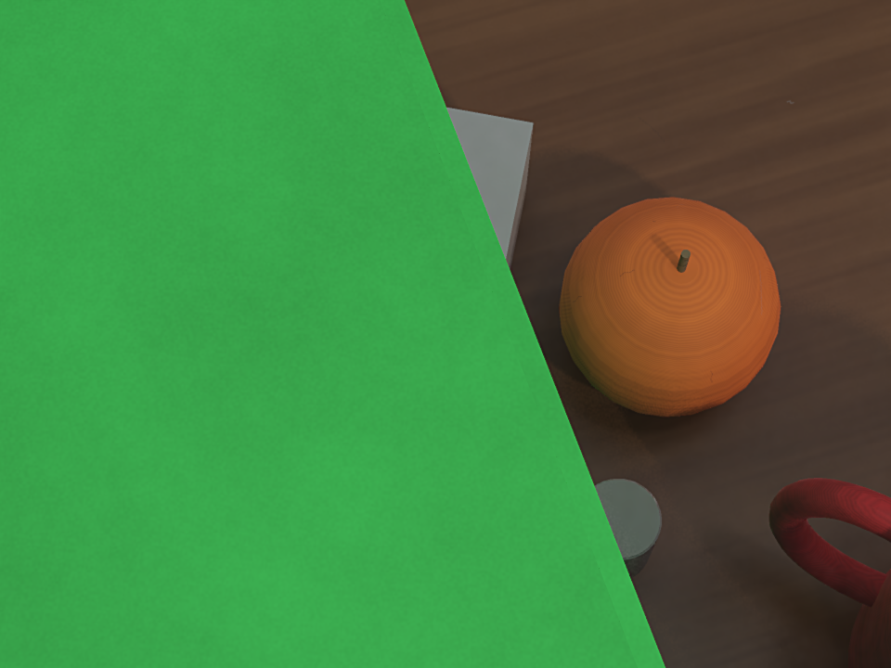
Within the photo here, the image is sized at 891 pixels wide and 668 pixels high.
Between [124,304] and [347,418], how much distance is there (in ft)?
0.136

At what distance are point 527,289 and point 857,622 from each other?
0.137m

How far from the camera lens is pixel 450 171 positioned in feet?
1.067

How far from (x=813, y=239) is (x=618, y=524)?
4.73 inches

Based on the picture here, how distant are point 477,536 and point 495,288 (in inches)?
1.65

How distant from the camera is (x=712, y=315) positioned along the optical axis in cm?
52.3

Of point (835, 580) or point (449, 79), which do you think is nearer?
point (835, 580)

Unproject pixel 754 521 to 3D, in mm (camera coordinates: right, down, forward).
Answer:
(89, 54, 560)

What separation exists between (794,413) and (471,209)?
0.271 m

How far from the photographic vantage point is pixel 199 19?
1.099 feet

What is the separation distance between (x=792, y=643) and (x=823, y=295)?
107 mm

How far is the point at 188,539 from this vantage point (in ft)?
0.992

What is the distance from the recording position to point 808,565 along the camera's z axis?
0.526 metres

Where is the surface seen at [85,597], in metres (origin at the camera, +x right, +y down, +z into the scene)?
(-0.055, 0.041, 0.299)

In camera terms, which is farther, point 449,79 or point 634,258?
point 449,79

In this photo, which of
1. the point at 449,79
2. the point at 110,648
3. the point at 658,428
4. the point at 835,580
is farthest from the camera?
the point at 449,79

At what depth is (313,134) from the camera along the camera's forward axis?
32.7 cm

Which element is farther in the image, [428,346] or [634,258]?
[634,258]

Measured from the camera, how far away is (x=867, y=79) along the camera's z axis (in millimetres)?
611

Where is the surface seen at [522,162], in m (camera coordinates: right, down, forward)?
(0.022, -0.048, 0.546)

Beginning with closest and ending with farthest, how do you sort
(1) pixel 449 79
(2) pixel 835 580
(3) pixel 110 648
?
(3) pixel 110 648
(2) pixel 835 580
(1) pixel 449 79

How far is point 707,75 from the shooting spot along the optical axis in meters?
0.611

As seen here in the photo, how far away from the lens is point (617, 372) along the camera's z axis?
0.533 metres
